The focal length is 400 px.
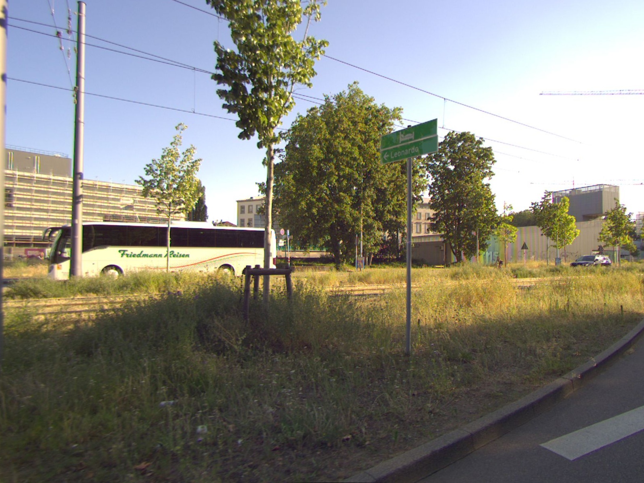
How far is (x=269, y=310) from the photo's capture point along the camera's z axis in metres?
5.22

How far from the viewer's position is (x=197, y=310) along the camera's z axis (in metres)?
5.37

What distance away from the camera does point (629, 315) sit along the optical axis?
27.8ft

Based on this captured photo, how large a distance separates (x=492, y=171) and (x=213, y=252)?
120ft

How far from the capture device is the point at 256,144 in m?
5.54

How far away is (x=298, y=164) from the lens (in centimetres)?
3078

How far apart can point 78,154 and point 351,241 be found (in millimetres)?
23684

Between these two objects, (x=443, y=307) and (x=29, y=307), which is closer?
(x=29, y=307)

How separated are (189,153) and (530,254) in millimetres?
56982

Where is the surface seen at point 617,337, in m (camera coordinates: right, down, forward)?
(4.83, 1.50, 6.26)

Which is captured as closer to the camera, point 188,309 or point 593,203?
point 188,309

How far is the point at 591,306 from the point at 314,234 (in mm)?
32158

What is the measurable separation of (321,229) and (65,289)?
78.7 feet

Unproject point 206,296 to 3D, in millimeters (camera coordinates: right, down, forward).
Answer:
(-1721, 799, 6018)

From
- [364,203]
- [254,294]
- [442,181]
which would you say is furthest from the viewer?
[442,181]

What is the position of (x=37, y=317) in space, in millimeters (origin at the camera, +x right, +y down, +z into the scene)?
(-3814, 987, 5482)

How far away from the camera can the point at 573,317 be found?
312 inches

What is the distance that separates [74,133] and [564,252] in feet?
223

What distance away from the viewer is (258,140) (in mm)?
5752

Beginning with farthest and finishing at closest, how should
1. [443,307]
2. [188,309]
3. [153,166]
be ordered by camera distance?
[153,166], [443,307], [188,309]

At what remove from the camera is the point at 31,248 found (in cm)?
8136

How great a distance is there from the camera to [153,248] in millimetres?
22683

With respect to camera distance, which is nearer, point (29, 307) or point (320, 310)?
point (320, 310)
